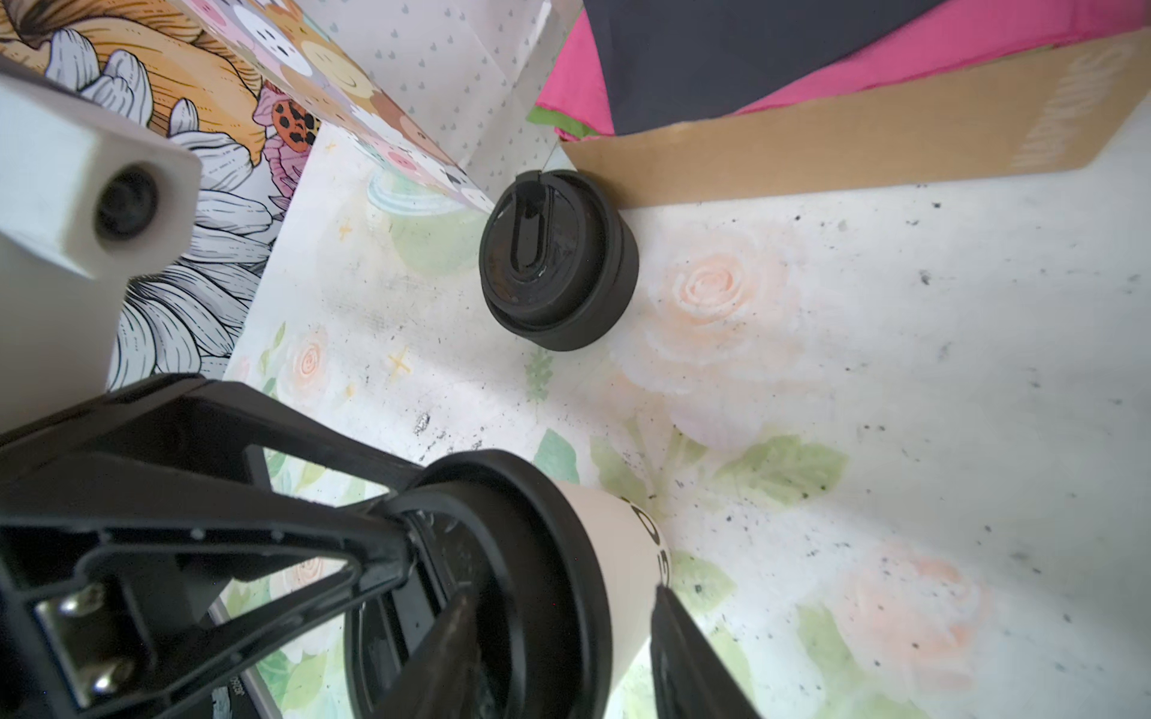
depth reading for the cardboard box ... 133 millimeters
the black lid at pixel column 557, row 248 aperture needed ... 89 millimeters
